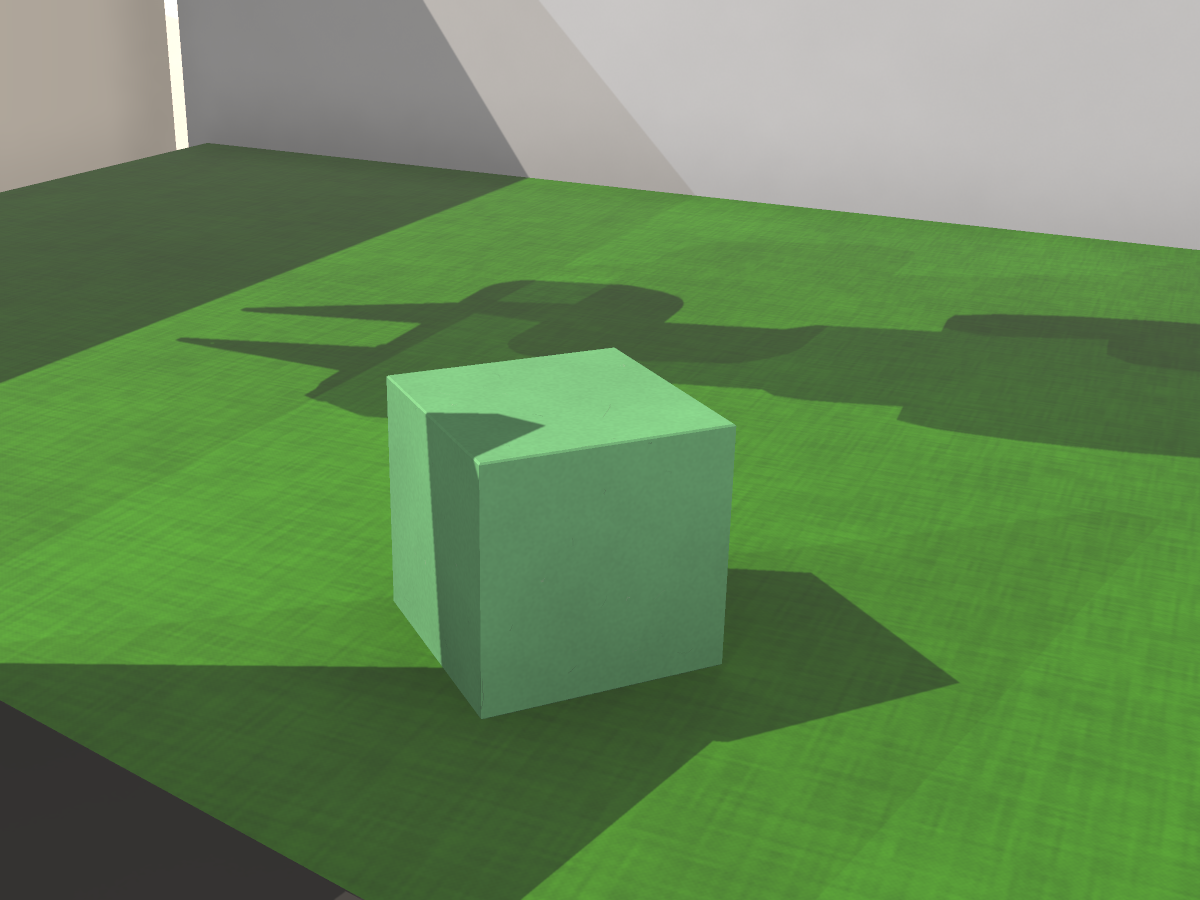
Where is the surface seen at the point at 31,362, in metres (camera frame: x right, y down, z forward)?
(-0.162, -0.025, 0.418)

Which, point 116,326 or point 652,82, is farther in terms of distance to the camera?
point 652,82

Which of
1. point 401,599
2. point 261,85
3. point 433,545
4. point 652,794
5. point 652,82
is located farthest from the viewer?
point 261,85

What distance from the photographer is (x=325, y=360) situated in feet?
1.395

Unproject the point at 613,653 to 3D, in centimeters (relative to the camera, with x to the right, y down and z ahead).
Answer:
(0.2, 3.5, 25.5)

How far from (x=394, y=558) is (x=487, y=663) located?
45 millimetres

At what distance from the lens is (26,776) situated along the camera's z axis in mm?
209

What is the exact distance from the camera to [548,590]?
0.244m

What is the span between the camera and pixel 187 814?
201 mm

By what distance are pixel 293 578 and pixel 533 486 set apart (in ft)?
0.264

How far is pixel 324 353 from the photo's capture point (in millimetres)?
431

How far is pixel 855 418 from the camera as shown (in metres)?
0.390

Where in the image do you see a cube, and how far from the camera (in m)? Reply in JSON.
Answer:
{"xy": [558, 525], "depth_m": 0.241}

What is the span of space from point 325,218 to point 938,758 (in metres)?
0.419

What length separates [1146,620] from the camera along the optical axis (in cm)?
28.7

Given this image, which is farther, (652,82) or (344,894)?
(652,82)

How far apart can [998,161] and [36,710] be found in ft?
1.524

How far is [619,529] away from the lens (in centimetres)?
24.6
